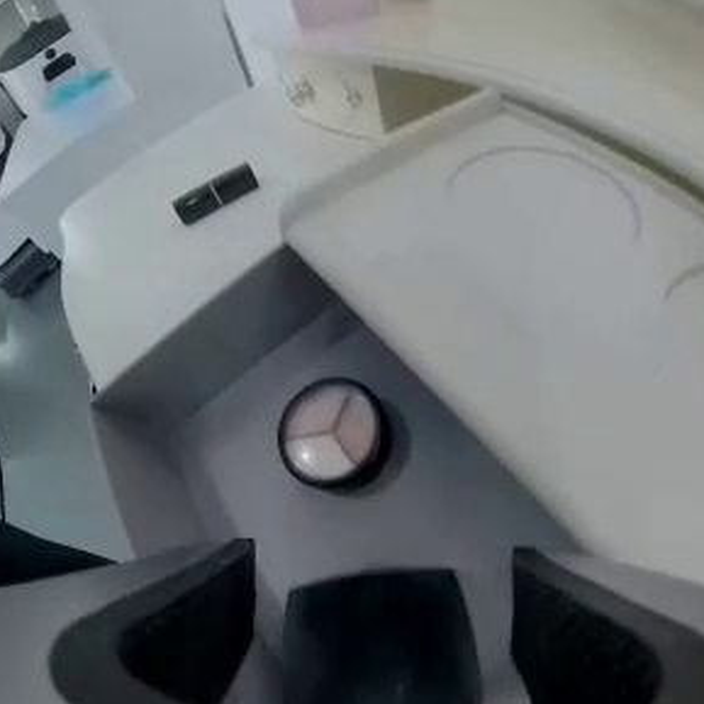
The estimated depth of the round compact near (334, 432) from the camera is 15.8 cm.
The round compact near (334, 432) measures 5.0 cm across.
